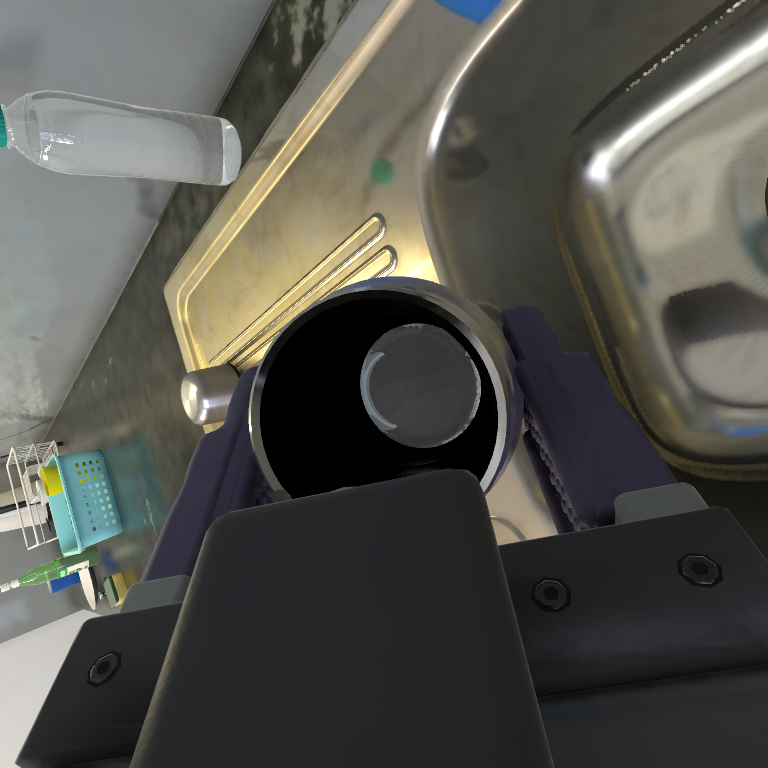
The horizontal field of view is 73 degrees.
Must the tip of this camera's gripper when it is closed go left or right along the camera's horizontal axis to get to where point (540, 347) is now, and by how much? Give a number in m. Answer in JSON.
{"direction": "right", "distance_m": 0.035}

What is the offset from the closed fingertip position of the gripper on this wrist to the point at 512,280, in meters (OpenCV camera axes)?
(0.094, -0.075, 0.231)

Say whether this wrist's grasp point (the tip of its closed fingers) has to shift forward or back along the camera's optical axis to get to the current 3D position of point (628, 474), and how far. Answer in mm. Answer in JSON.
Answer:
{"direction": "back", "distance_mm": 70}

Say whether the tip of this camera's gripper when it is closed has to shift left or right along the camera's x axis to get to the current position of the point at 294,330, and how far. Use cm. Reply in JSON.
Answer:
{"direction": "left", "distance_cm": 2.1}

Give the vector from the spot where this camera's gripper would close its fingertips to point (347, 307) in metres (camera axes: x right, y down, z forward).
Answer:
(-0.011, -0.013, -0.053)

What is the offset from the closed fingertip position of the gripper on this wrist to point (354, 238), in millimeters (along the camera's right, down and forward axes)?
(-27, -114, 256)

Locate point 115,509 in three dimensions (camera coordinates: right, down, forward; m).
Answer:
(-0.606, 0.283, 1.167)

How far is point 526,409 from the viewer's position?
13.9 centimetres

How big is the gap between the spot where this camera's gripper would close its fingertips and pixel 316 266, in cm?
32.3

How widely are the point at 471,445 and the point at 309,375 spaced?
0.206 ft

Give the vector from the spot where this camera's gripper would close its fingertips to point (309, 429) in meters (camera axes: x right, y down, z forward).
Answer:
(-0.026, 0.017, 0.002)

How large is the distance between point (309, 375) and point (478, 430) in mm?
66

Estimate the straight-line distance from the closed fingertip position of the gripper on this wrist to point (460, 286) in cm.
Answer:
21.5

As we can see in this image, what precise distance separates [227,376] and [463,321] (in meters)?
0.536

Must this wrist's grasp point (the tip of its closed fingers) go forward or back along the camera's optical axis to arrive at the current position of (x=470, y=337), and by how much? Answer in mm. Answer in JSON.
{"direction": "back", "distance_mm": 61}

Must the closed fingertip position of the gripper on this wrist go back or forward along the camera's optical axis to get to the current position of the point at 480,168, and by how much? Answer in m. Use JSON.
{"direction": "forward", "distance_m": 0.222}

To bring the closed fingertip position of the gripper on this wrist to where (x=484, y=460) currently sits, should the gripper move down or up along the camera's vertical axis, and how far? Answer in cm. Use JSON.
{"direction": "down", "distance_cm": 1.8}

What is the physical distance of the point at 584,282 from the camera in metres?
0.442

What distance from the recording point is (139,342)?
849 millimetres

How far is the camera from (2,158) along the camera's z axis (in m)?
0.500
